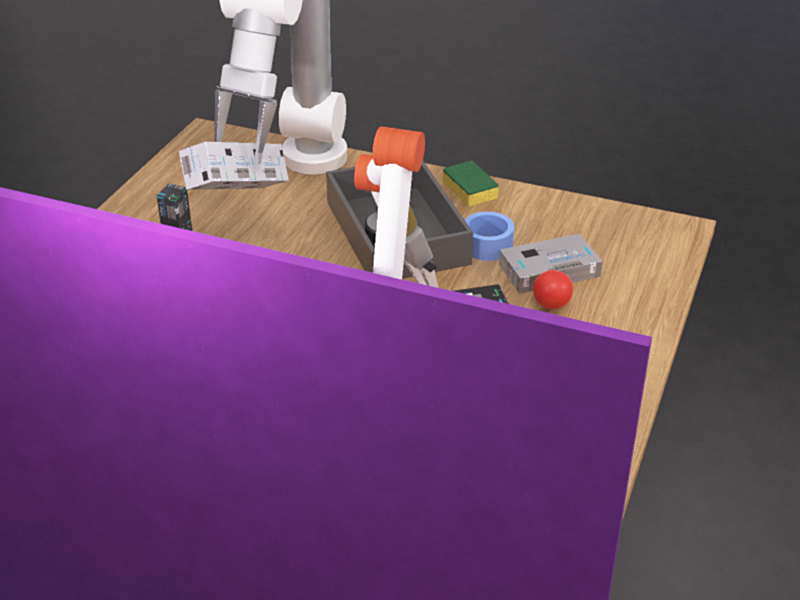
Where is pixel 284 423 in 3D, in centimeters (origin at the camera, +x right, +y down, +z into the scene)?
(-17.1, 18.3, 176.1)

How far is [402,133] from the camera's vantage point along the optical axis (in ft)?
5.32

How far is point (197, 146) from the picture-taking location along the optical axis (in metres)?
2.02

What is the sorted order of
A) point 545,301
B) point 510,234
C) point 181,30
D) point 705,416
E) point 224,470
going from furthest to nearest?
point 181,30 > point 705,416 > point 510,234 > point 545,301 > point 224,470

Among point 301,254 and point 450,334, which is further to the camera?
point 301,254

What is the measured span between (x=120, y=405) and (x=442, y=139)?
248.4 centimetres

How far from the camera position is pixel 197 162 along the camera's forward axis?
202.7cm

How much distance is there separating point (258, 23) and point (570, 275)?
28.60 inches

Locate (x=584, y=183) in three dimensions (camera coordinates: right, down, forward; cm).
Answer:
(61.3, -38.7, 394.6)

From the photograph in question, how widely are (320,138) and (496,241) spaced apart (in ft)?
1.58

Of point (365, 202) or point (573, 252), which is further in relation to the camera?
point (365, 202)

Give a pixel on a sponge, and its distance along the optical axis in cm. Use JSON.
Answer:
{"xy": [470, 183], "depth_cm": 243.9}

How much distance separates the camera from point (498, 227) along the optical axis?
2.33 m

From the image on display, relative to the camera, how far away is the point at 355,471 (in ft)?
5.79

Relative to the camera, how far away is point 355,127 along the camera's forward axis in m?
4.25

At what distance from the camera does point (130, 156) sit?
408.8cm

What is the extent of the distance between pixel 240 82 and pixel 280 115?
411mm

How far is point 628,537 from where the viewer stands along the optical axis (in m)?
2.72
